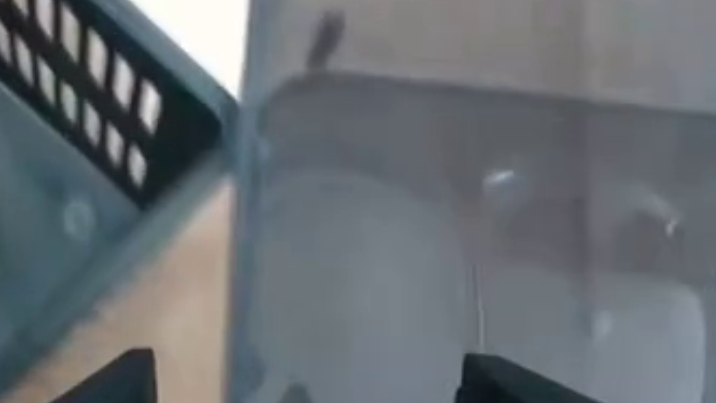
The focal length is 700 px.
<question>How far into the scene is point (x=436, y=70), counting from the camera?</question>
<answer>0.185 m</answer>
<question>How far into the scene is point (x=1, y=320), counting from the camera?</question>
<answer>0.139 m</answer>
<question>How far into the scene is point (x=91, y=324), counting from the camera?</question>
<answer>0.145 m</answer>
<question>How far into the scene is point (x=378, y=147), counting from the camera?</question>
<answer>0.175 m</answer>
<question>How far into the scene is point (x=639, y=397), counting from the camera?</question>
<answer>0.179 m</answer>
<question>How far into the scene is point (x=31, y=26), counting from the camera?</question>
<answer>0.124 m</answer>
